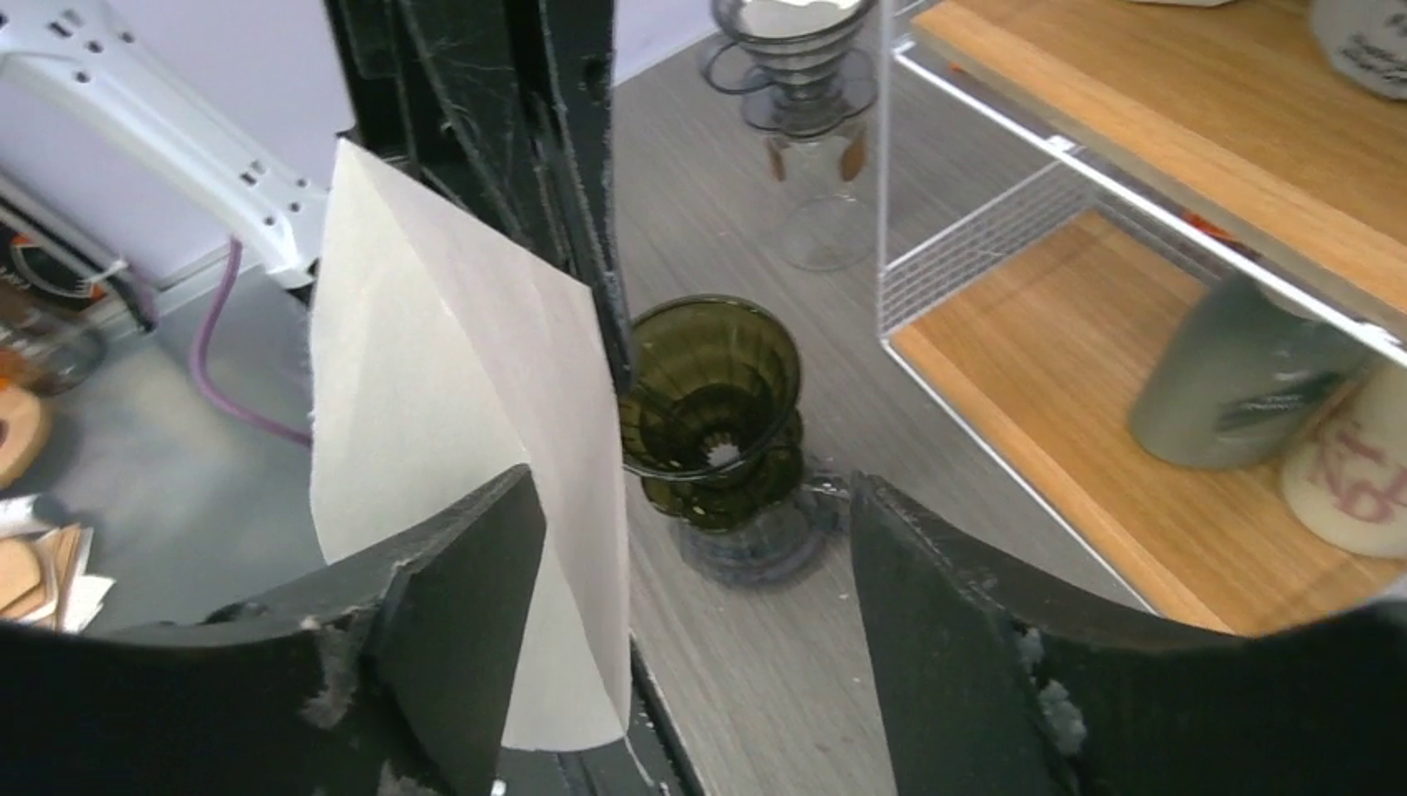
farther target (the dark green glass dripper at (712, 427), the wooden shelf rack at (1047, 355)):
the wooden shelf rack
